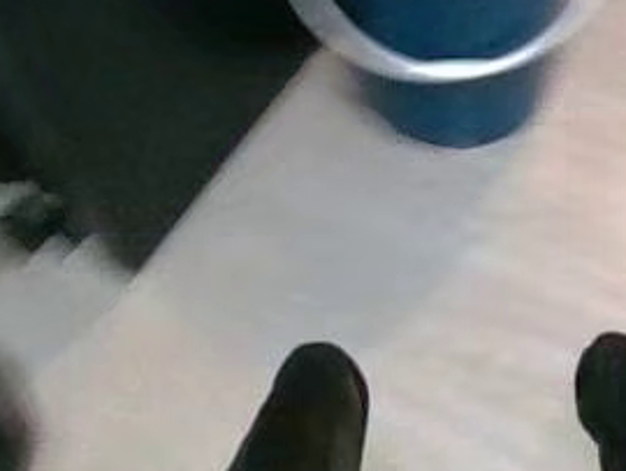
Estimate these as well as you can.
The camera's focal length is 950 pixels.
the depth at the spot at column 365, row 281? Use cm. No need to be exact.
90
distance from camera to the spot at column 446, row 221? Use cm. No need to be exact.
93
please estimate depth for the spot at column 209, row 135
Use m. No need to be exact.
0.88
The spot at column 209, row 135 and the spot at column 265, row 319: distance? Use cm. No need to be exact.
18
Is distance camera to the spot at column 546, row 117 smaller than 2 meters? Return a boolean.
True
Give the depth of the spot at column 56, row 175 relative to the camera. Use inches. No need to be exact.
31
